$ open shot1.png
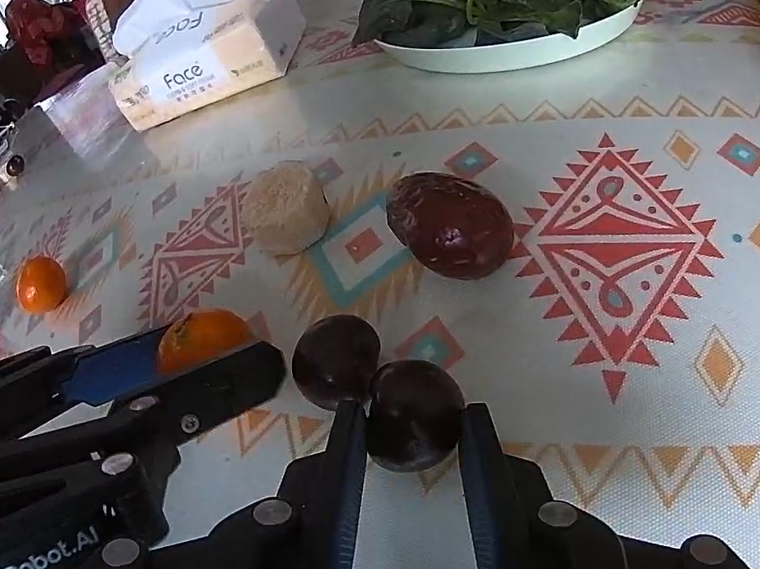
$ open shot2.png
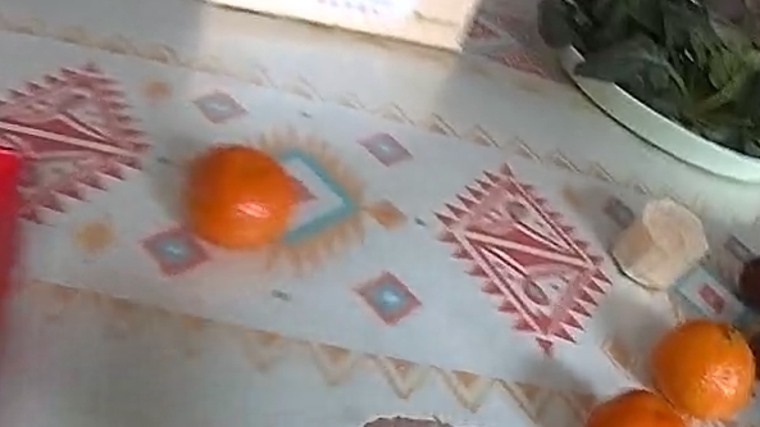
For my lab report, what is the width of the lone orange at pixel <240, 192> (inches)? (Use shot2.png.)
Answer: 1.4
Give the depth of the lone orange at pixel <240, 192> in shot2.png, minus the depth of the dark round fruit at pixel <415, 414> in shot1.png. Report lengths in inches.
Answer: 4.7
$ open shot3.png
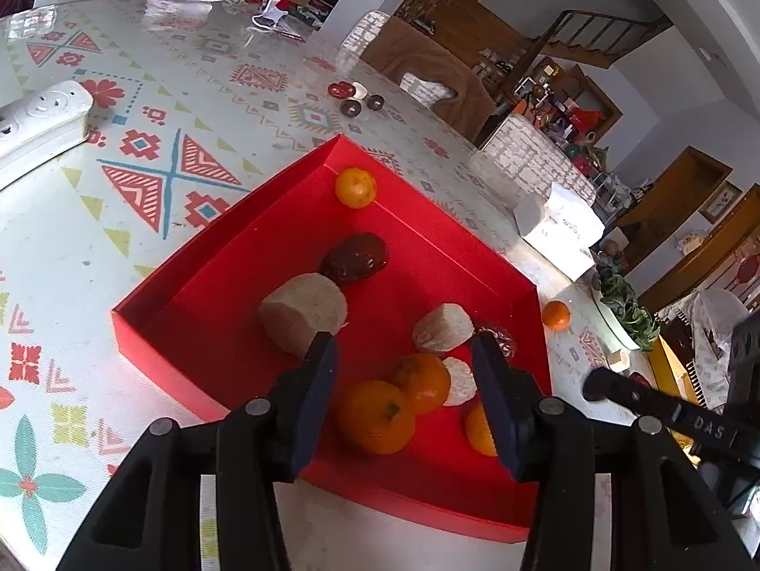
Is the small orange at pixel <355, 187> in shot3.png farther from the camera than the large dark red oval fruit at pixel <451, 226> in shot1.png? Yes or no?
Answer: Yes.
